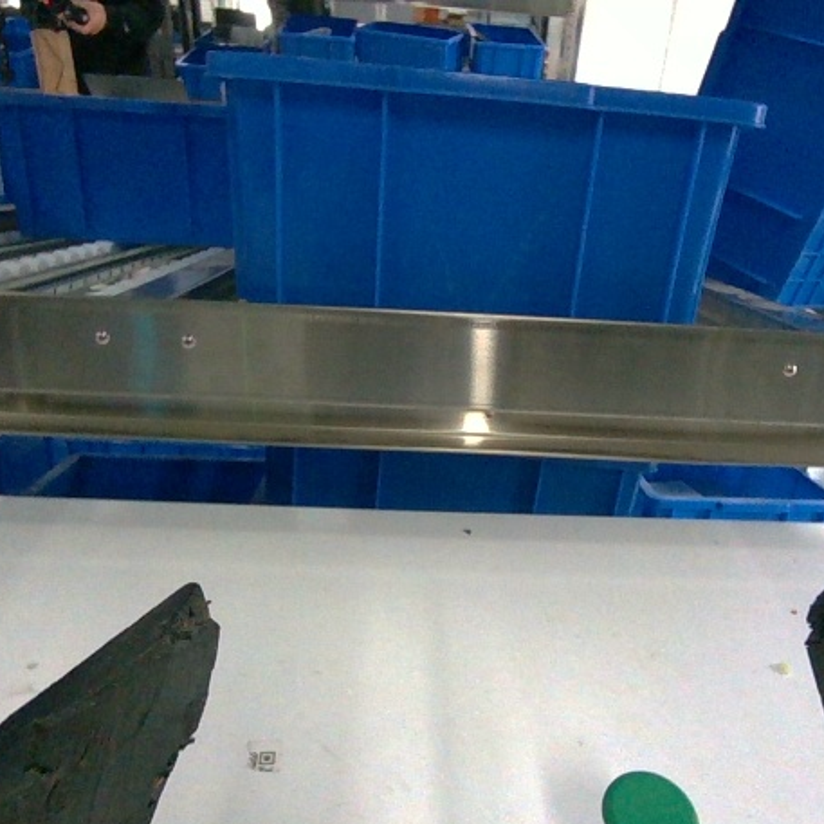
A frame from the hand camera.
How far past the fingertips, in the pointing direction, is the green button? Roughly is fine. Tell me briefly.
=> 96 millimetres or so.
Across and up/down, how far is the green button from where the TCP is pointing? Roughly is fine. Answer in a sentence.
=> Shift it 68 millimetres to the right and 196 millimetres down.
